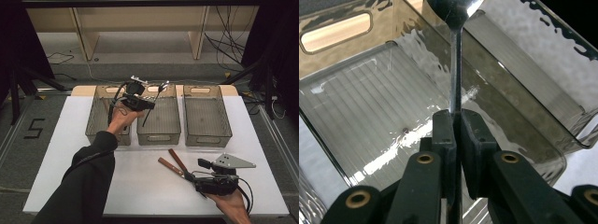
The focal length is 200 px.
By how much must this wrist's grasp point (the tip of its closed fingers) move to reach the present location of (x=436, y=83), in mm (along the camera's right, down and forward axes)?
(-20, -47, 165)

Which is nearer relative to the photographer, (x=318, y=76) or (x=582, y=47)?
(x=318, y=76)

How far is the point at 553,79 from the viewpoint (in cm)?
34.6

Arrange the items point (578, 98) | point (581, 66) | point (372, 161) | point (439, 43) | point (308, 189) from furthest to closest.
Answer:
point (578, 98)
point (581, 66)
point (439, 43)
point (372, 161)
point (308, 189)

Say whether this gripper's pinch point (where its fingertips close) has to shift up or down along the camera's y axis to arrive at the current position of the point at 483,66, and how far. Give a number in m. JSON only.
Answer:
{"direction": "up", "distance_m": 0.060}

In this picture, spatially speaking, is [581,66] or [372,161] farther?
[581,66]

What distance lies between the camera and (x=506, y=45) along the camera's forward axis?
36.1 centimetres

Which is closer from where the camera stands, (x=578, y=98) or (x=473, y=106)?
(x=473, y=106)

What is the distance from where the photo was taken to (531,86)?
328 mm

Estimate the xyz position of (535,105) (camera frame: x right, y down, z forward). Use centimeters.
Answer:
(8.9, -0.7, 21.1)

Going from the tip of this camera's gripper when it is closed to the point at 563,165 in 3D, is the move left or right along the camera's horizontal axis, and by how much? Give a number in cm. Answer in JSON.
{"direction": "right", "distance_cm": 9.6}

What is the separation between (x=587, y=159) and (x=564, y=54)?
15.5 cm

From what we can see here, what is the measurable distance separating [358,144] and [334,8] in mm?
144

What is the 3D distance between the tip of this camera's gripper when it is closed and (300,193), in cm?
12.3

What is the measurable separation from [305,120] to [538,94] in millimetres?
306

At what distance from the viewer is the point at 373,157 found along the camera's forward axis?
0.705 ft

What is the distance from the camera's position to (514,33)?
359mm

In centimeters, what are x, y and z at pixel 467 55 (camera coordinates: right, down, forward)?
(2.2, -6.7, 24.4)

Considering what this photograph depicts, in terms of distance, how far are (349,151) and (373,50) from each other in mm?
148

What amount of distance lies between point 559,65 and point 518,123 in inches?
7.18

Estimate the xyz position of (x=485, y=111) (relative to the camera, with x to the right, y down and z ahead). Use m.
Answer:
(0.042, 0.000, 0.235)

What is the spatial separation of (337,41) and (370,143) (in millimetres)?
128

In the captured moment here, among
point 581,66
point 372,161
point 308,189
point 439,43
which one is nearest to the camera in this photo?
point 308,189

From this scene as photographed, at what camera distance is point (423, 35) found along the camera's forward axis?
0.25 meters

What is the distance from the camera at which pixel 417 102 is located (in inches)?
10.28

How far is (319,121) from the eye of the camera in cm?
21.6

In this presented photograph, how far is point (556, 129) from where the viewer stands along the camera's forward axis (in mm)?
208
